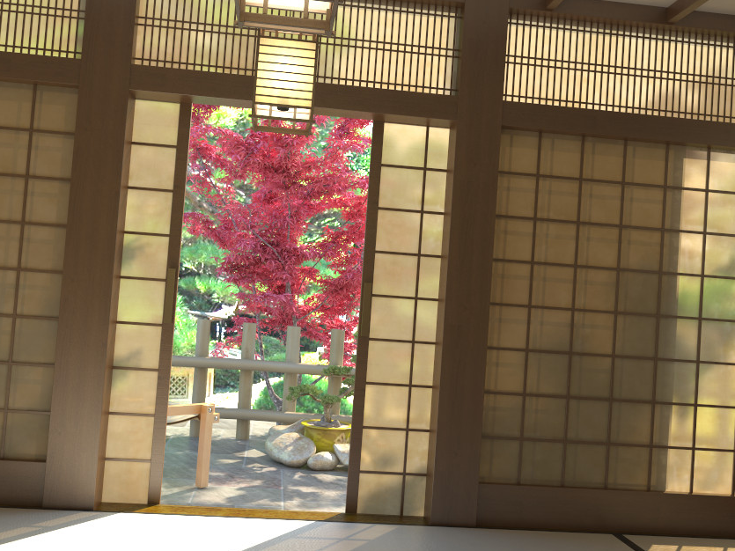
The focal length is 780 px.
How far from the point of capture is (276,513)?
428cm

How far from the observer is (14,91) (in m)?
4.15

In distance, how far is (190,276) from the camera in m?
10.3

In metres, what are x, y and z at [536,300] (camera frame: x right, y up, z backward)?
(0.96, -0.14, -4.46)

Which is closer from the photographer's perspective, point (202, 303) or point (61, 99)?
point (61, 99)

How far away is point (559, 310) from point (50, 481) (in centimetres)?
291

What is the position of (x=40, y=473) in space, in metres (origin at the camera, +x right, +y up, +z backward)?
(-1.71, -1.04, -4.08)

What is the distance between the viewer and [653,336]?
454cm

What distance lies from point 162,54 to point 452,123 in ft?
5.41

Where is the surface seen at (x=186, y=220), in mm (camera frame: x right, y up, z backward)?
(-1880, 571, -8061)

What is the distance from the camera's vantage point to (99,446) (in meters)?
4.10

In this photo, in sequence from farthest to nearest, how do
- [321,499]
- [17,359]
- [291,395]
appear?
[291,395], [321,499], [17,359]

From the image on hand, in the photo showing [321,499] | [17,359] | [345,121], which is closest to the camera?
[17,359]

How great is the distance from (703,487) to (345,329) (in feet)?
13.8

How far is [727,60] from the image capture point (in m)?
4.63

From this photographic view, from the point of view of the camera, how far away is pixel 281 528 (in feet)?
13.1

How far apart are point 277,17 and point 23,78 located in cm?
289

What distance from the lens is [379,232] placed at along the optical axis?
4.48 m

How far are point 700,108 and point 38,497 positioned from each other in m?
4.29

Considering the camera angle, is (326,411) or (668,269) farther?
(326,411)

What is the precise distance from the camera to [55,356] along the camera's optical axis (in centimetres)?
406

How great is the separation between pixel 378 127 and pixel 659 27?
1742mm

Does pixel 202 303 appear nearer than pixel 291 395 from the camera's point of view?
No
